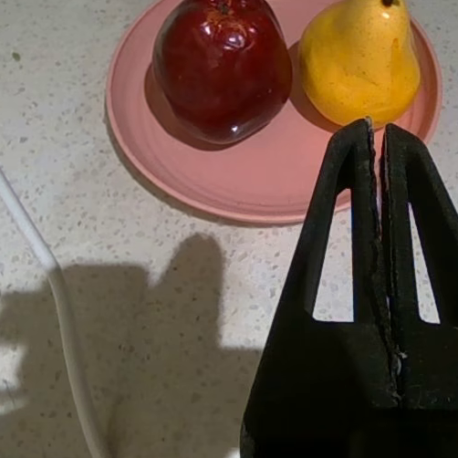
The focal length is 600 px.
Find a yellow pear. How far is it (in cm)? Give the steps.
Location: (357, 49)
Edges: (300, 60), (414, 53)
Span in the image = sqrt((414 - 300)**2 + (60 - 53)**2) = 114 px
True span ~ 6.4 cm
Distance from the camera = focal length * true span / span in the image = 600 * 6.4 / 114 = 33.7 cm
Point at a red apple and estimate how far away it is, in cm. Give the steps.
Location: (223, 69)
Edges: (163, 93), (280, 29)
Span in the image = sqrt((280 - 163)**2 + (93 - 29)**2) = 133 px
True span ~ 6.8 cm
Distance from the camera = focal length * true span / span in the image = 600 * 6.8 / 133 = 30.7 cm
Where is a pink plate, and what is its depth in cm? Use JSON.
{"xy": [243, 182], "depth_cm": 33.2}
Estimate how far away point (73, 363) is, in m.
0.280
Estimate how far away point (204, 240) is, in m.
0.320
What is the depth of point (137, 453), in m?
0.263
